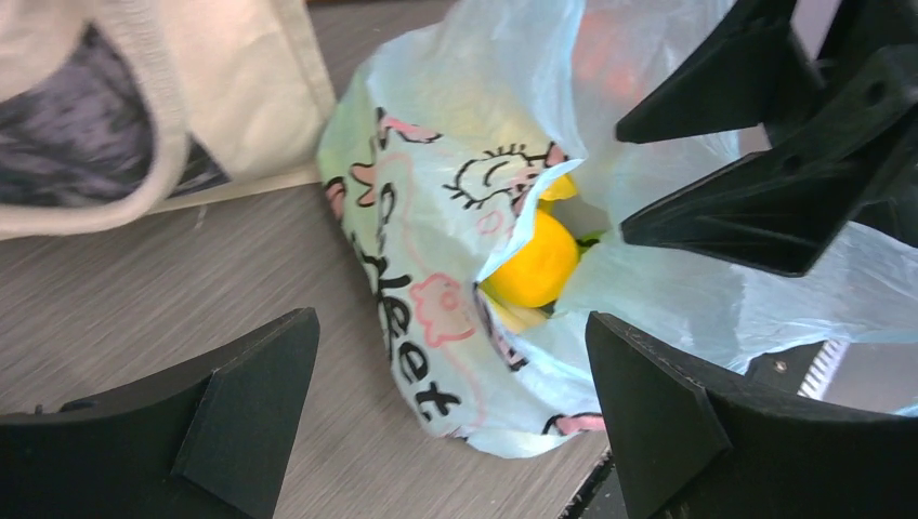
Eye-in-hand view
What lateral correction lines the TCP up with the yellow fruit @ (x=527, y=281), in millimetres?
Answer: 54 mm right.
Project the fingertip-to-yellow fruit @ (x=527, y=281) vector onto the approach axis: how long is it, in millimetres?
Answer: 126 mm.
